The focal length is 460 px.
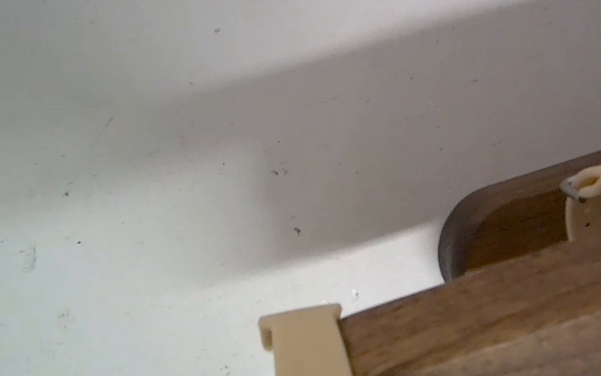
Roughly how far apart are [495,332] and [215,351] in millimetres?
118

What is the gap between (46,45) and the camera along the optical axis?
16.6 centimetres

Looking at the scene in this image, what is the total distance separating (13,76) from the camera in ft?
0.550

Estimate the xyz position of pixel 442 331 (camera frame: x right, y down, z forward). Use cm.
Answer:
(3.0, 2.8, 9.4)

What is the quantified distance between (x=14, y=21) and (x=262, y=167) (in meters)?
0.093

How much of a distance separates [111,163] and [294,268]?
74 millimetres

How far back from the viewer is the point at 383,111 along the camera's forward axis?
0.553 feet

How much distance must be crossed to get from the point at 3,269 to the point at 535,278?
6.90 inches

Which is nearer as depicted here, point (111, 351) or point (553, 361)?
point (553, 361)

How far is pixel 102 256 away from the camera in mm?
175

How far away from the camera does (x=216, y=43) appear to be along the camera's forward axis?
0.166 metres

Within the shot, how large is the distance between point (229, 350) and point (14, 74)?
0.117 m

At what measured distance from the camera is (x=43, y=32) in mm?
166

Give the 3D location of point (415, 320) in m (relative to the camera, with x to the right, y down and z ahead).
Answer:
(0.025, 0.027, 0.097)

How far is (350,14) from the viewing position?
165mm

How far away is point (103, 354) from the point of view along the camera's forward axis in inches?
7.10

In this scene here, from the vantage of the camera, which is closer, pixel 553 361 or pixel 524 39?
pixel 553 361

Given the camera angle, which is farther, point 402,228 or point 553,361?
point 402,228

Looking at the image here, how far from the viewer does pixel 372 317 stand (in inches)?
3.94

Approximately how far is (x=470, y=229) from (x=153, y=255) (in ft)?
0.379

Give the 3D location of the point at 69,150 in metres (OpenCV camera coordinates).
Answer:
(-0.079, -0.012, 0.171)
